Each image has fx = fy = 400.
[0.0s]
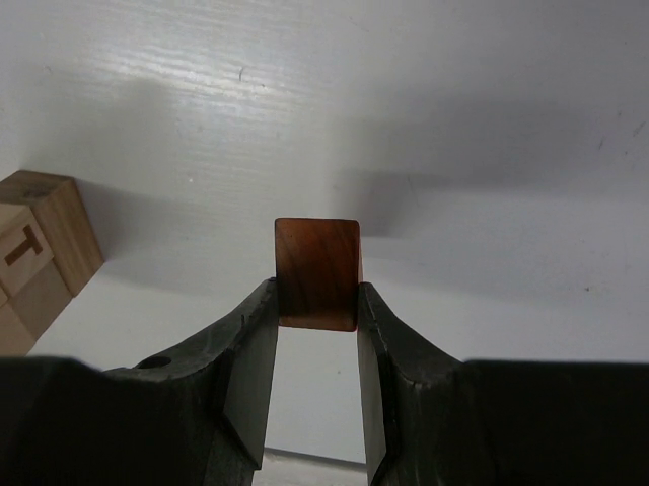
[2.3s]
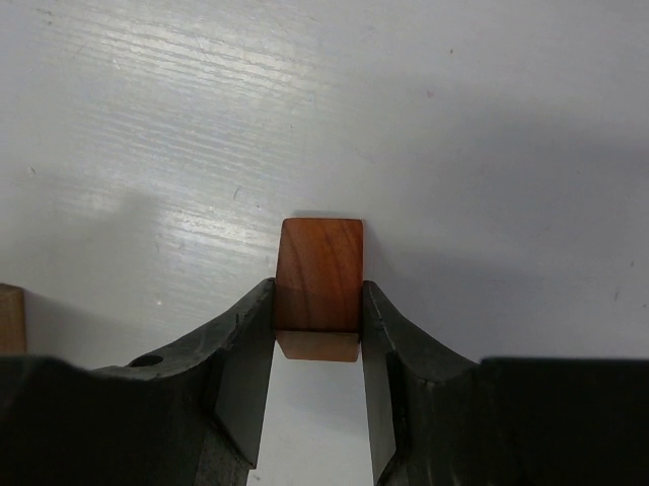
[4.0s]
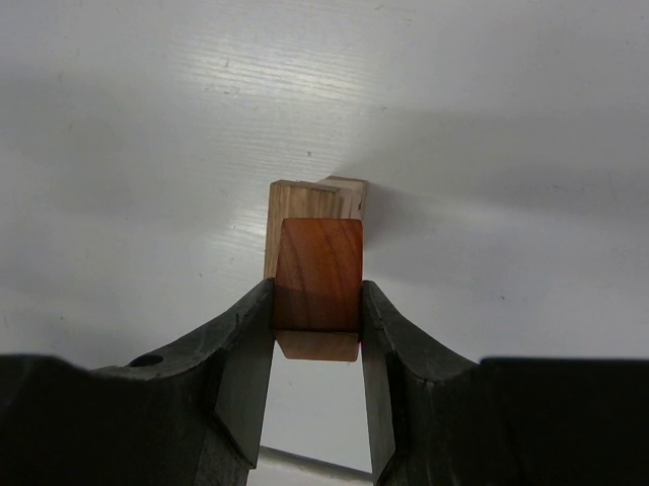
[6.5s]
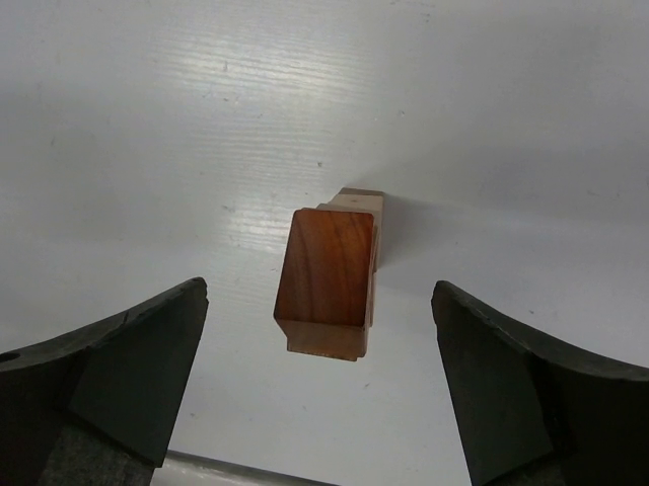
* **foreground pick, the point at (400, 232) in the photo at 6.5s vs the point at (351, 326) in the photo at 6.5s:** The point at (351, 326) in the photo at 6.5s
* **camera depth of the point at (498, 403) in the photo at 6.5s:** 9 cm
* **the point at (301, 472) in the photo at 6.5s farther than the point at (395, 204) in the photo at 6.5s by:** 8 cm
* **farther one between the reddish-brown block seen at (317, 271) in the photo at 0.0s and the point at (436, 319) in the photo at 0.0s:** The point at (436, 319) in the photo at 0.0s
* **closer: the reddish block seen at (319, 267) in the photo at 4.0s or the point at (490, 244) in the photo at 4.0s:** The reddish block seen at (319, 267) in the photo at 4.0s
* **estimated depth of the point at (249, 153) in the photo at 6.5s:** 28 cm
